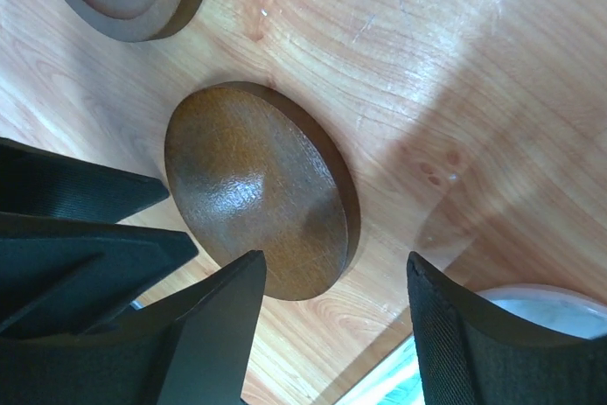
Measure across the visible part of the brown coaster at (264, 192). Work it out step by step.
Real size ≈ 10.3 cm
Edge pixels: (200, 90), (327, 288)
Size in the image = √((327 − 200)² + (288 − 90)²) = 235 px
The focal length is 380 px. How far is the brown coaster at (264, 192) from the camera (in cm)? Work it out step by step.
Depth = focal length × real size ÷ size in the image = 380 × 10.3 ÷ 235 = 16.7 cm
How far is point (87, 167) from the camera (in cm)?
19.9
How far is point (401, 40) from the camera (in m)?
0.120
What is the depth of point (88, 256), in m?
0.142
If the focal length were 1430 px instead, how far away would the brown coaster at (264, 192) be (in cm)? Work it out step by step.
Depth = focal length × real size ÷ size in the image = 1430 × 10.3 ÷ 235 = 62.7 cm
